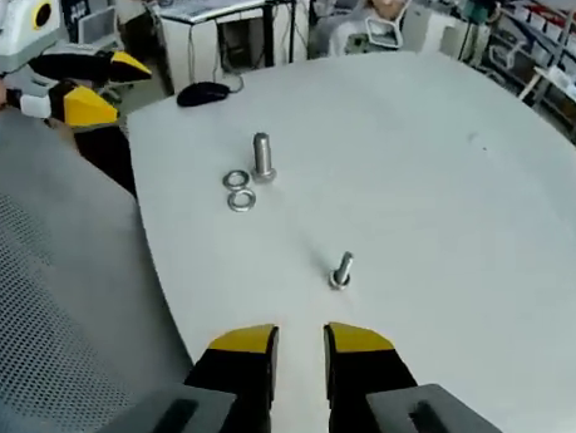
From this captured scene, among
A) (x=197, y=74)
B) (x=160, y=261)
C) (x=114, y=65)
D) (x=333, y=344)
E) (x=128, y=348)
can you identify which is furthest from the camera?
(x=197, y=74)

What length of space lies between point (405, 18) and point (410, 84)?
3218 millimetres

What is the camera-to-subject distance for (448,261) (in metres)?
0.276

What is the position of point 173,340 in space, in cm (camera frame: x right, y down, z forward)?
(-11.6, 12.7, 23.2)

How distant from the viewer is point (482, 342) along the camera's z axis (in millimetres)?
211

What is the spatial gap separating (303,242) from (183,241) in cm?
13.9

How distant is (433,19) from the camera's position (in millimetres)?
2253

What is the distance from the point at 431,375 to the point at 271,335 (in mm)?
208

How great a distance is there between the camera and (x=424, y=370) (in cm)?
20.3

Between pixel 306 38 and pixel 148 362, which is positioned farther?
pixel 306 38

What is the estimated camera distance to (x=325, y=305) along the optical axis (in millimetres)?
251

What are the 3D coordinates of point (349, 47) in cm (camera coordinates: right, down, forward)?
(53.5, -147.9, 194.4)

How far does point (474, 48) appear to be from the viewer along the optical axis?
2685mm

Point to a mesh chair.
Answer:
[24,284]

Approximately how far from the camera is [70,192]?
0.238 metres

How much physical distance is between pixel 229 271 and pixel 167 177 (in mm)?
186

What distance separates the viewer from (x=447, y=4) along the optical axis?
105.30 inches

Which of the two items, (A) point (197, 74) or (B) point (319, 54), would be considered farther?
(B) point (319, 54)
